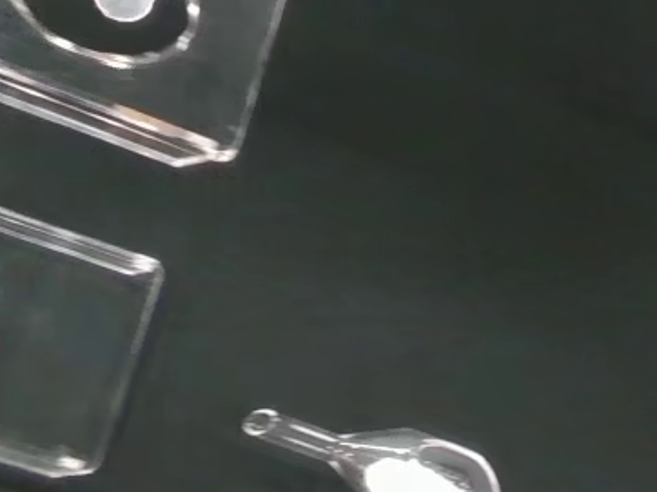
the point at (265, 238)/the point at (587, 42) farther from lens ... the point at (587, 42)
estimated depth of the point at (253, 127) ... 20.5 in
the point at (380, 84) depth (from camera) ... 22.2 in
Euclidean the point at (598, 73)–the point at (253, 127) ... 8.8 in
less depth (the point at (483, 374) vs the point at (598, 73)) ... the point at (483, 374)
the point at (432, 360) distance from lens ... 19.1 in
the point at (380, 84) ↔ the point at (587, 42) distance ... 6.0 in
